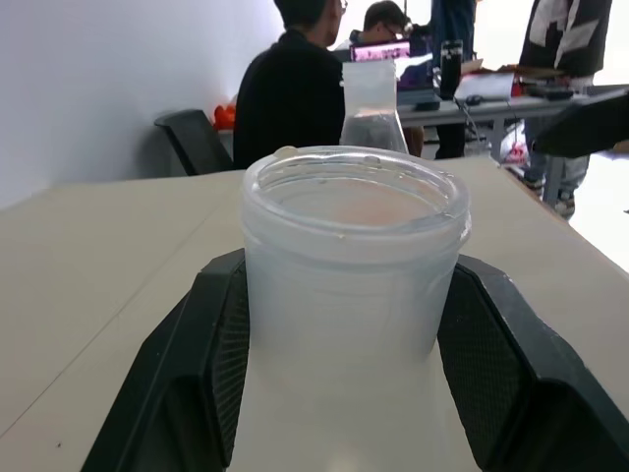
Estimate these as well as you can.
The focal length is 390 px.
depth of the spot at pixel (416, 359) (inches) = 3.4
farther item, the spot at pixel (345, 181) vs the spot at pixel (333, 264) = spot at pixel (345, 181)
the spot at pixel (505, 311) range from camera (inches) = 2.6
